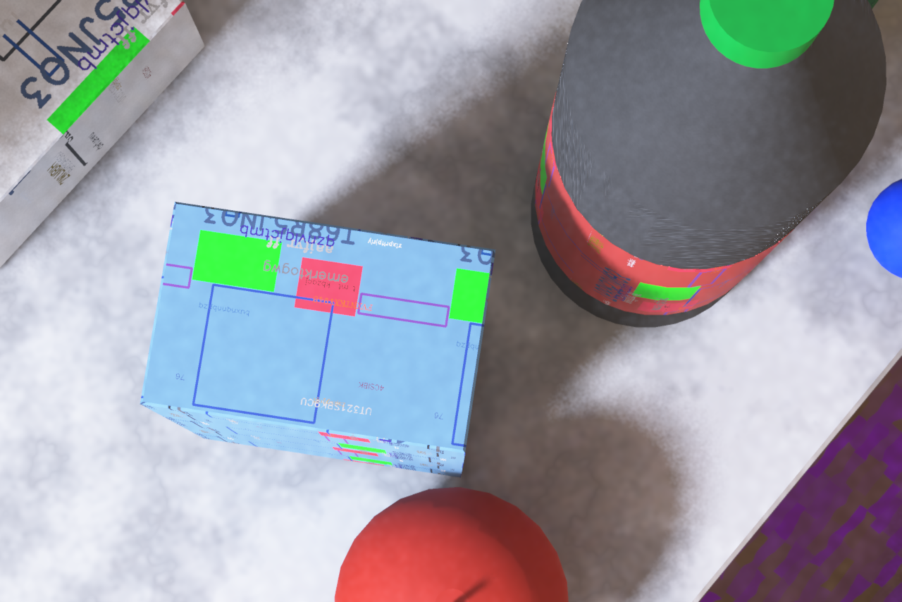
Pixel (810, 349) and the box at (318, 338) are 245 millimeters apart.
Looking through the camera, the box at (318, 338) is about 619 millimeters away.
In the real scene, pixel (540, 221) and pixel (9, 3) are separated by 207 millimeters, point to point.
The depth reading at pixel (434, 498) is 724 millimeters.
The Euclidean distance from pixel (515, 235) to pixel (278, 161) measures 96 millimeters.
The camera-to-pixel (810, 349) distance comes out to 788 millimeters.
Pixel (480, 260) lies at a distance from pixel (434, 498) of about 132 millimeters.
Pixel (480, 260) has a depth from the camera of 622 millimeters.
